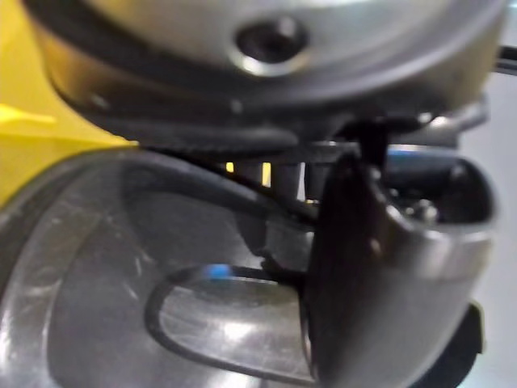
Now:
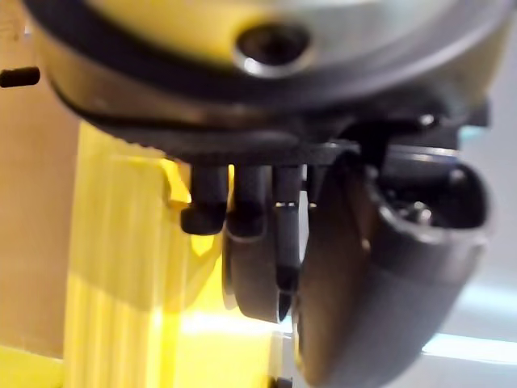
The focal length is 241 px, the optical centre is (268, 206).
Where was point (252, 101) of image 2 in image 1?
moved
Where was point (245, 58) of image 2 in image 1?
moved
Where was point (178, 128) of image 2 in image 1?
on the gripper
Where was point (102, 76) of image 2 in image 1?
on the gripper
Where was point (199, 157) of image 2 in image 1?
on the gripper
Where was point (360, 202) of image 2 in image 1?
on the gripper
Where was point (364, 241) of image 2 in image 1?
on the gripper
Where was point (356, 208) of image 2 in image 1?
on the gripper
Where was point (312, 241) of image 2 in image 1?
on the gripper
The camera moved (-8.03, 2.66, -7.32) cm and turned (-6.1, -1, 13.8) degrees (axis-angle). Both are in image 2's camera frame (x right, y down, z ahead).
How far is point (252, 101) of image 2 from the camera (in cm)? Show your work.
Match in image 1: it moved, so can't triangulate
Depth by eye ≈ 4.6 cm
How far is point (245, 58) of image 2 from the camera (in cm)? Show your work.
Match in image 1: it moved, so can't triangulate
Depth by eye ≈ 4.4 cm
